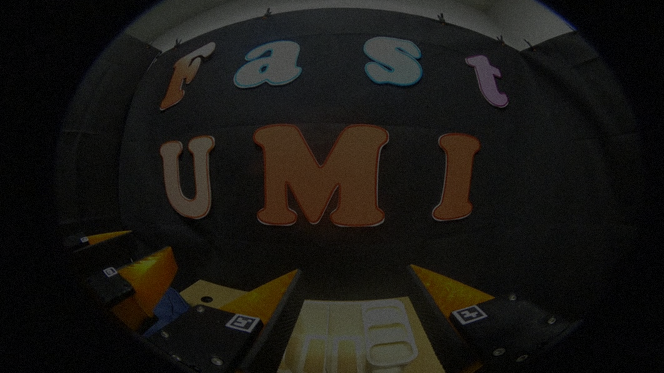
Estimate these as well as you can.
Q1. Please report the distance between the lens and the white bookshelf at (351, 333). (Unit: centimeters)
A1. 42.4 centimeters

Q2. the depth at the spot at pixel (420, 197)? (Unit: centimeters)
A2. 53.1 centimeters

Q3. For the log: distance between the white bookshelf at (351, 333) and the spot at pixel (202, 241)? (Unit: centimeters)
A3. 61.2 centimeters

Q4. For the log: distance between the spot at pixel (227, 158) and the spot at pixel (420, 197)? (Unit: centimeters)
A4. 56.4 centimeters

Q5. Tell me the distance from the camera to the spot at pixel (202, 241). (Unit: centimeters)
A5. 60.4 centimeters

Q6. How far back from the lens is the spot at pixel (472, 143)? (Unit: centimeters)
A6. 51.1 centimeters

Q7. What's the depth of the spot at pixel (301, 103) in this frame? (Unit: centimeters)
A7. 50.4 centimeters

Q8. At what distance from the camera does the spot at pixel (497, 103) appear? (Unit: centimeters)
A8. 50.0 centimeters

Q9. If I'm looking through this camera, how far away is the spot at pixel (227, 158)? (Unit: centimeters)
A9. 51.3 centimeters

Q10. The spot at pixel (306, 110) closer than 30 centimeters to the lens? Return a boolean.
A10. false

